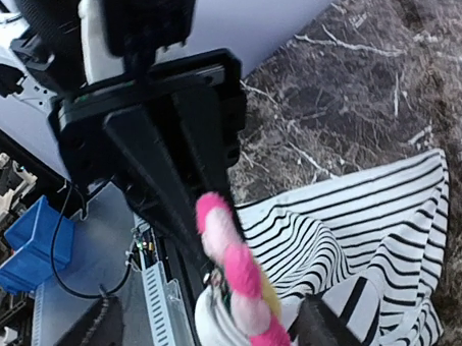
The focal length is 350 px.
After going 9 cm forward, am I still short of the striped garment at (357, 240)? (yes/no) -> yes
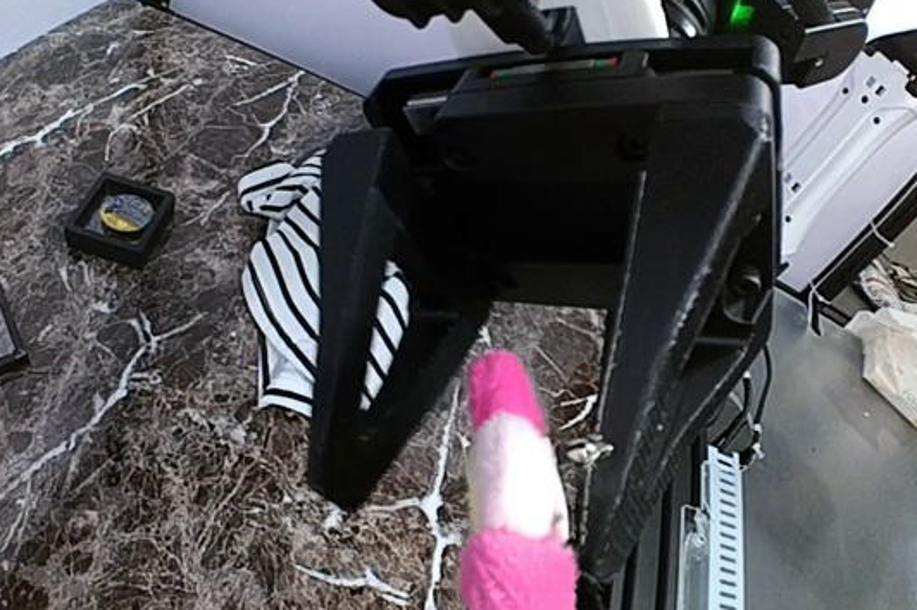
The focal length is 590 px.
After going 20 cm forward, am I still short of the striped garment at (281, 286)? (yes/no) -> yes
